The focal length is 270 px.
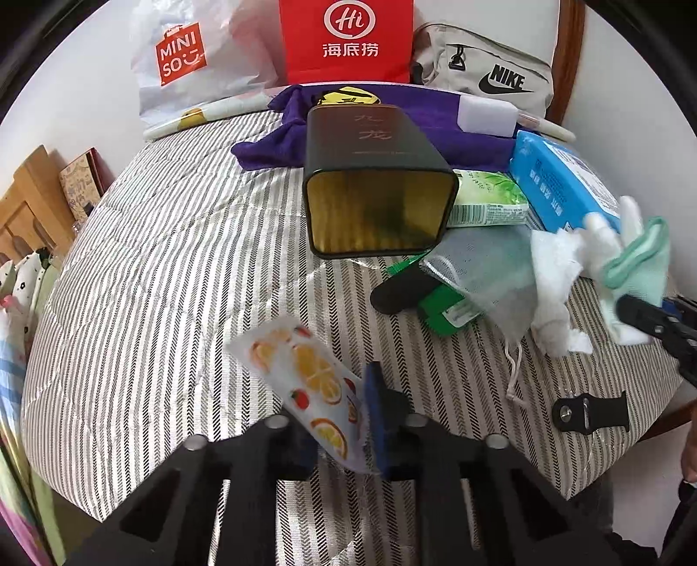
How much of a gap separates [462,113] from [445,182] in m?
0.256

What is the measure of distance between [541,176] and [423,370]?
0.211 meters

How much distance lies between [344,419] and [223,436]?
63 millimetres

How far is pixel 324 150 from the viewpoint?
4.79 inches

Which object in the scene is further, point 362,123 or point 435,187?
point 362,123

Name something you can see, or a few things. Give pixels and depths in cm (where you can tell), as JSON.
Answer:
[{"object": "purple cloth", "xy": [435, 130], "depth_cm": 20.0}, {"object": "back wall", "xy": [486, 18]}, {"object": "striped bed cover", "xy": [153, 270], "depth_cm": 16.0}, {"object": "mesh drawstring pouch", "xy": [488, 265]}, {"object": "black strap", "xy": [588, 412]}, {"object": "white fruit-print tissue packet", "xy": [306, 380], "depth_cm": 8.9}]

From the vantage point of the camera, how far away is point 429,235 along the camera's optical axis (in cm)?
15.2

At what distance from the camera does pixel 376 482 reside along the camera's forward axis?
99mm

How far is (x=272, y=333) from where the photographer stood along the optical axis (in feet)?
0.284

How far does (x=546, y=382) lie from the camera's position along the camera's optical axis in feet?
0.393

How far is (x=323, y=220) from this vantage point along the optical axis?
5.40 inches

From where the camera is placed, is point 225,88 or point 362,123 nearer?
point 362,123

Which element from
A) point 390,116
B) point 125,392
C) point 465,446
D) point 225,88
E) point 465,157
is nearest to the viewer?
point 465,446

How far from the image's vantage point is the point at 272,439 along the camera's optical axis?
0.226ft

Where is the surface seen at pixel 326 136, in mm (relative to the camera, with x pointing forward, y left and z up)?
(133, 10, 96)

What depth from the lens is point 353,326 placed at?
5.49 inches

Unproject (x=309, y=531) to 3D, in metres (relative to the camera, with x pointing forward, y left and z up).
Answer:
(0.086, 0.016, -0.103)
